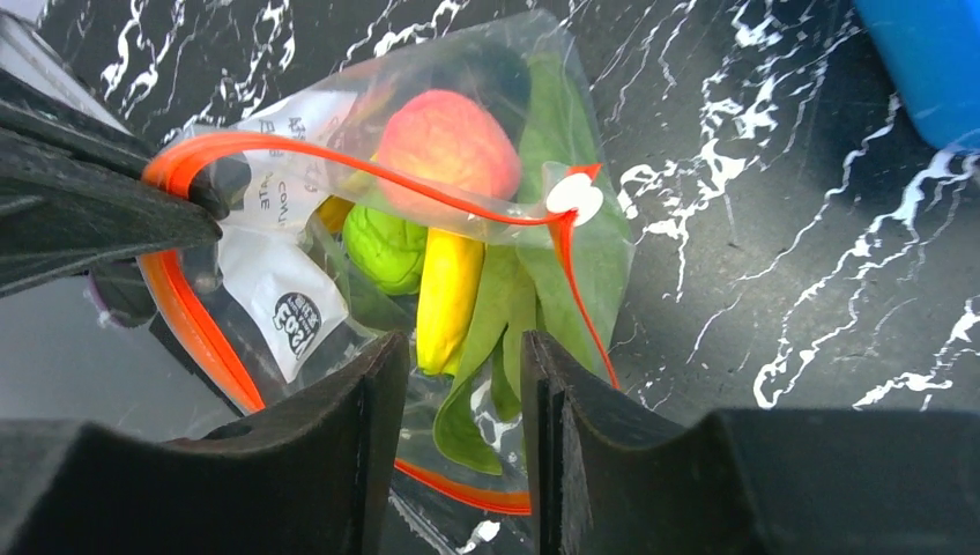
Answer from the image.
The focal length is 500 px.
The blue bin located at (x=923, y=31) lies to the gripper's right.
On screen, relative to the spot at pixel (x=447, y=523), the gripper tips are higher.
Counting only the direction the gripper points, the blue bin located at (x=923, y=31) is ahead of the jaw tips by 159 millimetres.
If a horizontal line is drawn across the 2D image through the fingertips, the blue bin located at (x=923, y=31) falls above it.
